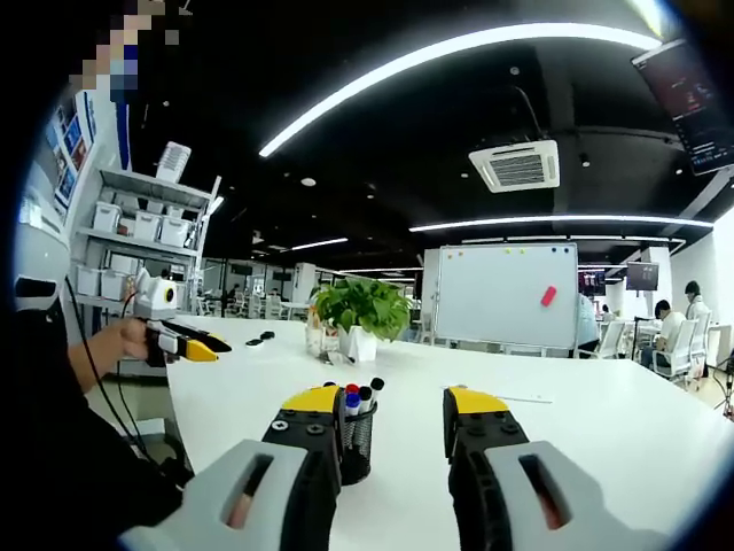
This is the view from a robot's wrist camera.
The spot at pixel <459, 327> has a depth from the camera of five feet.
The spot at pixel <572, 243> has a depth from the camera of three feet.
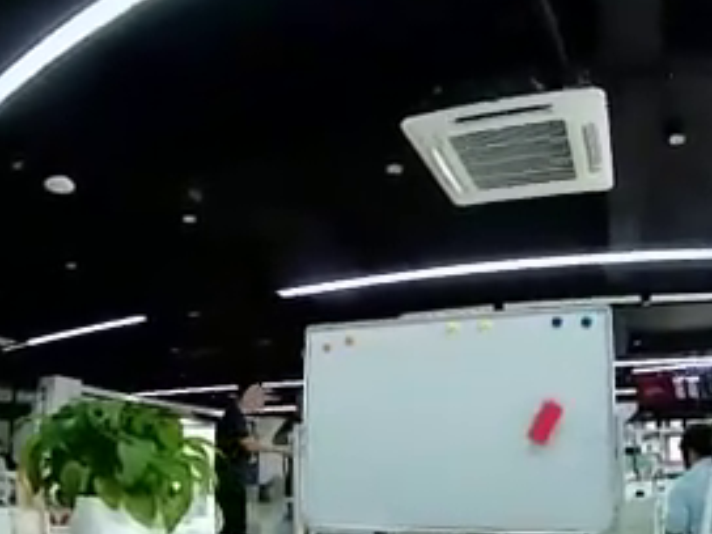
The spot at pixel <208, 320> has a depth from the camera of eighteen feet.
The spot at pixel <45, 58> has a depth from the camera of seven feet.
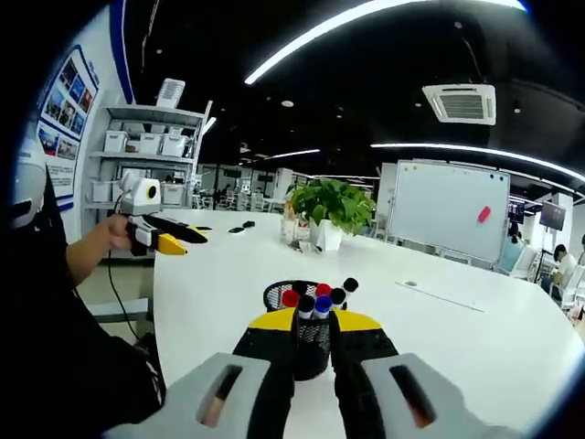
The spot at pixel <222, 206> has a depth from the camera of nineteen feet.
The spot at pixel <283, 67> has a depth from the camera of seven feet.
